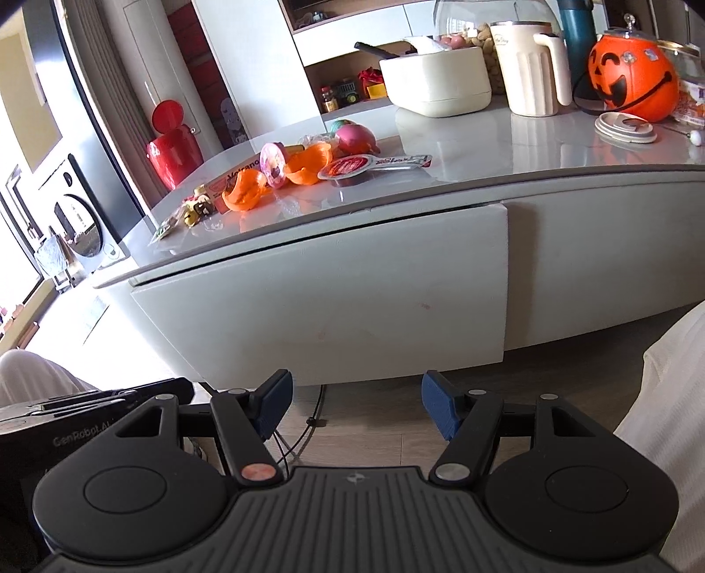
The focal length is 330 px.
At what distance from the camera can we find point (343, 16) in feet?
3.701

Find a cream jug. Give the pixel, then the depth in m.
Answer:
(531, 66), 0.289 m

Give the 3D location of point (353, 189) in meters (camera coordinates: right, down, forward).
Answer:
(-0.004, -0.102, 0.293)

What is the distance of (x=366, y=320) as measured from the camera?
349mm

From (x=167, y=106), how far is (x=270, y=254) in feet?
5.317

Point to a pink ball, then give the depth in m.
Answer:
[354, 137], 0.334 m

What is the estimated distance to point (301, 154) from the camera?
0.337 metres

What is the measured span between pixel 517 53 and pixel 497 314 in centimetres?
32.7

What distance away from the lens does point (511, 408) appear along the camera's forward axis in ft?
0.278

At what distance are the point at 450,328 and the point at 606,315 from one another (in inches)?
8.83

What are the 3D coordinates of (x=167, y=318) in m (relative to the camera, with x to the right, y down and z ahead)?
(-0.249, 0.025, 0.379)

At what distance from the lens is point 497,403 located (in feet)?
0.275

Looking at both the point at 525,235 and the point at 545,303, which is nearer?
the point at 525,235

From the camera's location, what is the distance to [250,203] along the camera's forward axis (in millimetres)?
330

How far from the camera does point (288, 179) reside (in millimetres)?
349

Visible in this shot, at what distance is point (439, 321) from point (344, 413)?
30.6 cm

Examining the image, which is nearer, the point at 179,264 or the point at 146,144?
the point at 179,264

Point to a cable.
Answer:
(310, 423)

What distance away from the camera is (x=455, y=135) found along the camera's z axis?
1.106 ft

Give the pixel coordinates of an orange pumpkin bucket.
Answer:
(632,74)

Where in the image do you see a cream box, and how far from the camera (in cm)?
(435, 81), 36.9 cm
